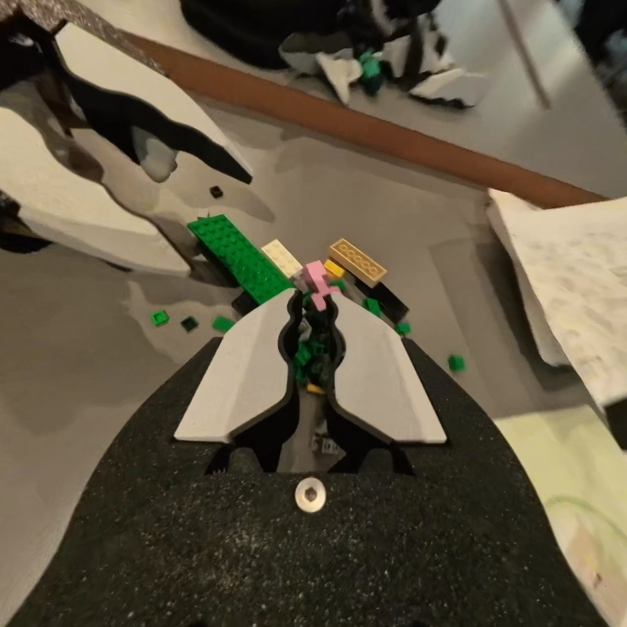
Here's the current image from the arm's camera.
Operator: the depth at the spot at pixel (468, 86)? Use meters.
Robot: 0.293 m
Operator: Please report the distance between the lens and the spot at pixel (419, 383). Use meters.
Robot: 0.077 m
Operator: I need to know which is nearer the camera, the spot at pixel (171, 247) or the spot at pixel (315, 101).
Robot: The spot at pixel (171, 247)
Operator: Which sits closer to the camera, the spot at pixel (567, 8) or the spot at pixel (422, 396), in this frame?
Robot: The spot at pixel (422, 396)
Operator: Quick one: depth of the spot at pixel (175, 93)? Use meters.
Robot: 0.128 m
